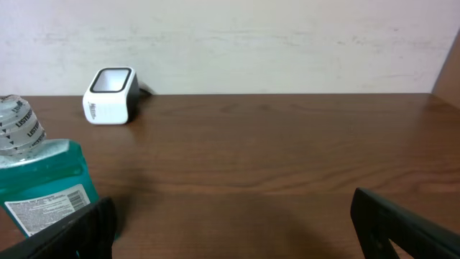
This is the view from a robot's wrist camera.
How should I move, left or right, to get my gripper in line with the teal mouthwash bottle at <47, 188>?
Left
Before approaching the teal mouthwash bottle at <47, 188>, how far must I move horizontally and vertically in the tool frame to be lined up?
14.7 centimetres to the left, then 5.1 centimetres down
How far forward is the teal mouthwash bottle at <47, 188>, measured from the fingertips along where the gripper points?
Approx. 7.7 centimetres
